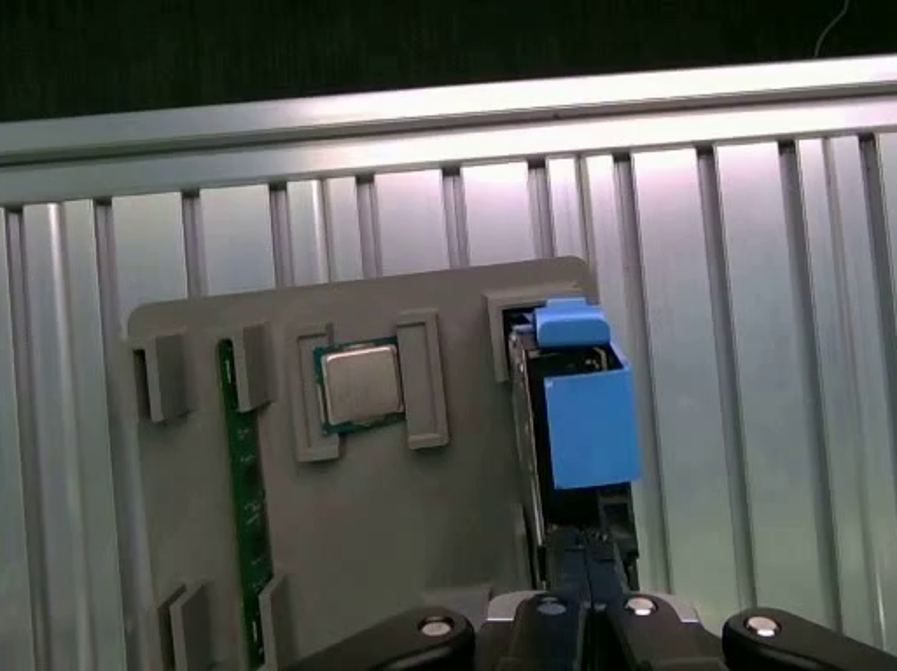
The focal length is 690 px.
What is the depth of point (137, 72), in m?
1.053
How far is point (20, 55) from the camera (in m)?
1.046
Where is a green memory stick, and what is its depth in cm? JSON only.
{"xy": [240, 497], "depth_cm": 28.2}
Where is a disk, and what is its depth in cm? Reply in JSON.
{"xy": [581, 418], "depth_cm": 15.8}
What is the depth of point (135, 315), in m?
0.300
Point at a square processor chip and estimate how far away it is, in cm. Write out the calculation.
Position in the image: (359, 383)
Opposite edges: (357, 345), (365, 423)
Size in pixels = √((365 − 357)² + (423 − 345)²) = 78 px
True size ≈ 3.4 cm
Distance = focal length × true size ÷ size in pixels = 690 × 3.4 ÷ 78 = 30.1 cm
